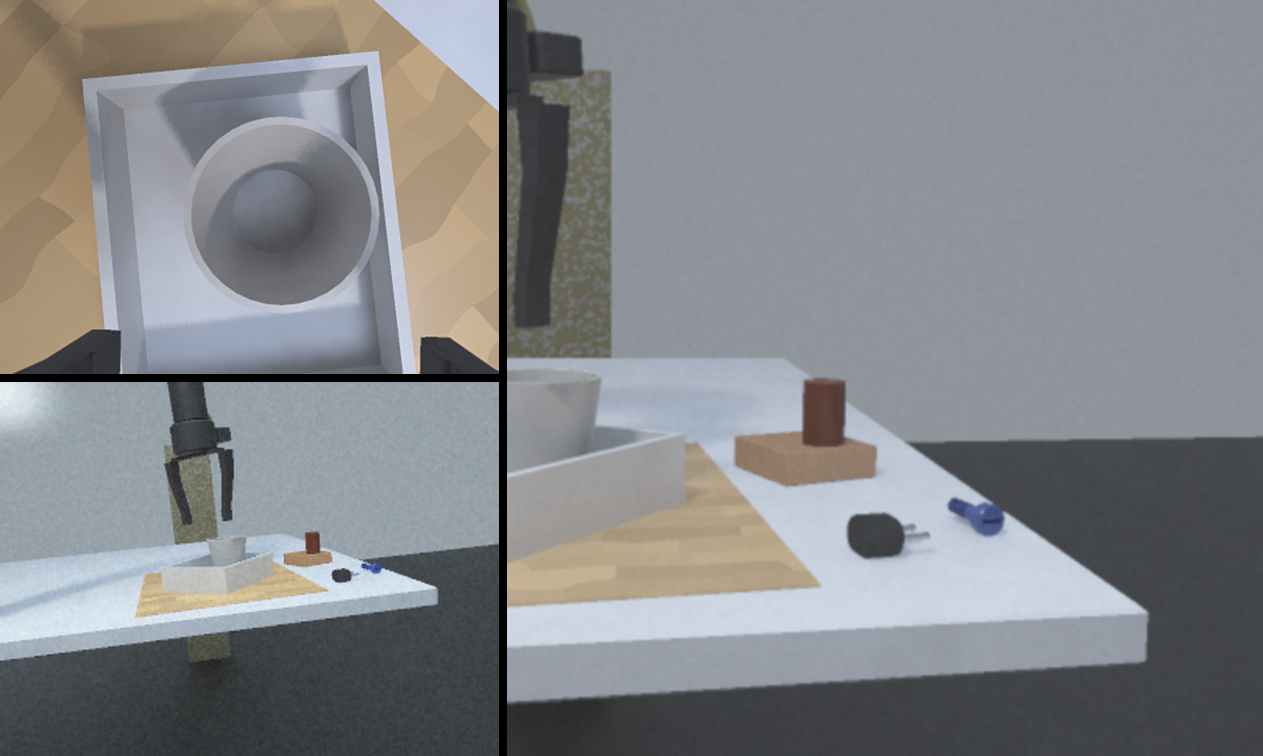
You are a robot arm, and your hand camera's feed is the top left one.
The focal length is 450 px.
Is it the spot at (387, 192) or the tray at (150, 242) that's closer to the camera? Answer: The spot at (387, 192)
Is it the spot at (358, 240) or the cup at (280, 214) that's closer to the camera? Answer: The spot at (358, 240)
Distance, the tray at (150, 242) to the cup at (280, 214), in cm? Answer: 7 centimeters
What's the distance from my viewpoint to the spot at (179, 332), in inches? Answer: 10 inches
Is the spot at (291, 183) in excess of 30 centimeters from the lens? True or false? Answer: False
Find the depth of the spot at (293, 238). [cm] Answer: 25 centimeters
